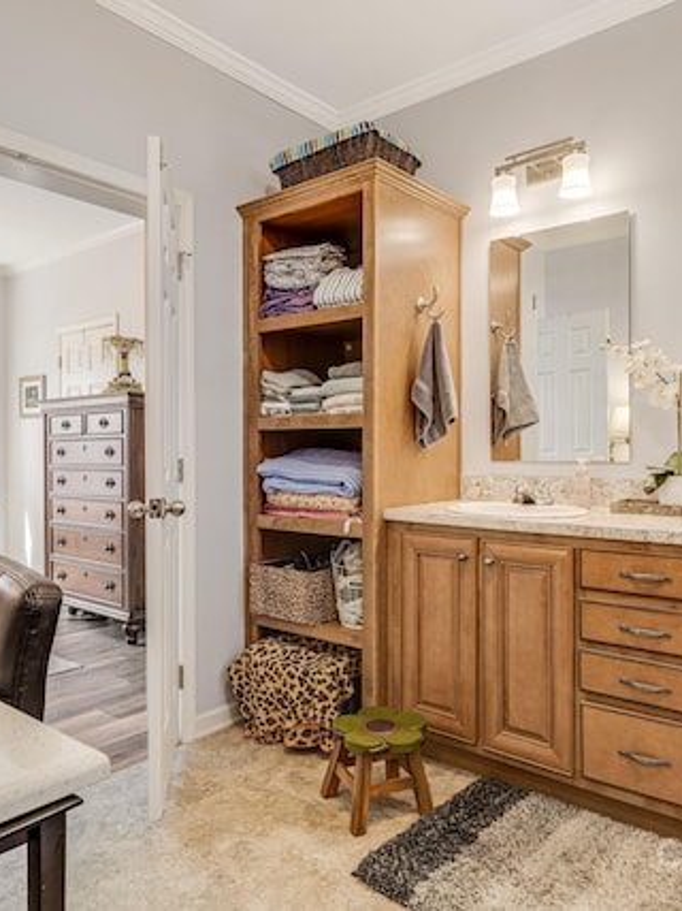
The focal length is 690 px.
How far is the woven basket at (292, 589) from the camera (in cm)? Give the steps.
Endpoints: (248, 595), (335, 595)
True size ≈ 35.6 cm
Size in the image = 335 - 248 = 87 px
Distance = focal length * true size / size in the image = 690 * 35.6 / 87 = 282.3 cm
